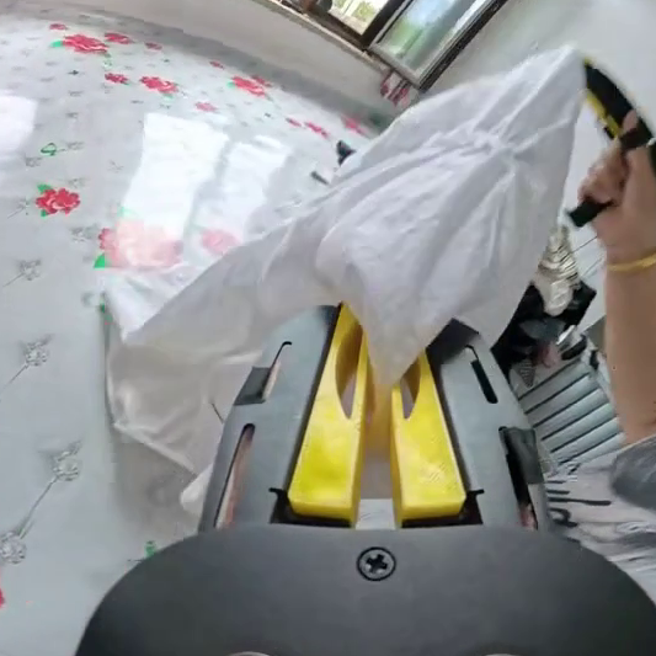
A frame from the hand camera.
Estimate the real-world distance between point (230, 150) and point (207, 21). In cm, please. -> approx. 100.7 cm
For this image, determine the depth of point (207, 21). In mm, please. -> approx. 1195 mm
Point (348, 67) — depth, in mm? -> approx. 1744 mm
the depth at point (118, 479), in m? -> approx. 0.344 m
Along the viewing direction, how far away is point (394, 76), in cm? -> approx. 189.0 cm
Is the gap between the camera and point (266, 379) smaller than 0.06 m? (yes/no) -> no
